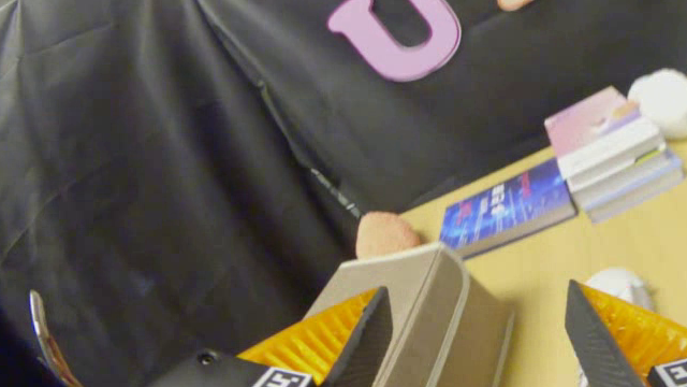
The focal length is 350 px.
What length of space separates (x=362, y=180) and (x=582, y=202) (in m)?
0.714

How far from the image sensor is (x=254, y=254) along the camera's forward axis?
3.007 feet

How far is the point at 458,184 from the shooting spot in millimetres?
951

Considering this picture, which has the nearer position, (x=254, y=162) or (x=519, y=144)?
(x=519, y=144)

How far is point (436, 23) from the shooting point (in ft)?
2.319

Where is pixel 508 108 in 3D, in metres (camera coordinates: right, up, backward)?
(0.389, 0.237, -0.756)

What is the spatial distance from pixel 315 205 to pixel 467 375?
33.46 inches

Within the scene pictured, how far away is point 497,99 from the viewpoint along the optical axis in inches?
29.71

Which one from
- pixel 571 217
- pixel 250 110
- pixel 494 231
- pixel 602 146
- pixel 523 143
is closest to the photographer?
pixel 602 146

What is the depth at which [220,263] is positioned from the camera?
0.837 meters

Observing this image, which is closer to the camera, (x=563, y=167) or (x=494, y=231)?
(x=563, y=167)

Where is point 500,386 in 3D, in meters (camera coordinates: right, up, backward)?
(0.148, -0.260, -0.320)

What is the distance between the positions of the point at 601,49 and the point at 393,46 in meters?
0.504

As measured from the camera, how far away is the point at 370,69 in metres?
0.854

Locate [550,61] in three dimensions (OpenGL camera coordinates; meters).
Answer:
(0.448, 0.344, -0.640)

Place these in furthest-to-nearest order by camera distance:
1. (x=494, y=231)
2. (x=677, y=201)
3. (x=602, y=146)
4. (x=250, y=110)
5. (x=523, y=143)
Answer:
(x=250, y=110)
(x=523, y=143)
(x=494, y=231)
(x=602, y=146)
(x=677, y=201)

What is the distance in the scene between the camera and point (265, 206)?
1.013 meters

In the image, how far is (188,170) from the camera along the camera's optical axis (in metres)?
0.850

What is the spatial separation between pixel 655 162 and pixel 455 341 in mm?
389

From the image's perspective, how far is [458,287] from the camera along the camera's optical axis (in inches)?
13.60

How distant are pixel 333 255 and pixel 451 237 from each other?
554mm

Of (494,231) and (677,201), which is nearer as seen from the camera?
(677,201)

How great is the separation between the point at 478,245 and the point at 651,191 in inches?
11.66
